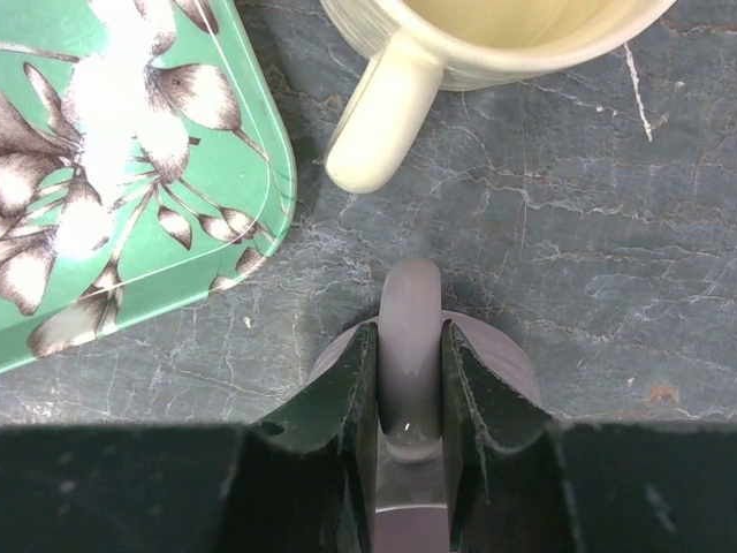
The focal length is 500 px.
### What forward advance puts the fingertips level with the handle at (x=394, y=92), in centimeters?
2.5

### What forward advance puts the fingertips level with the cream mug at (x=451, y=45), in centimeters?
2.3

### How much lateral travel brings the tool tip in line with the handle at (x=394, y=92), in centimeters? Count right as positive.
-0.4

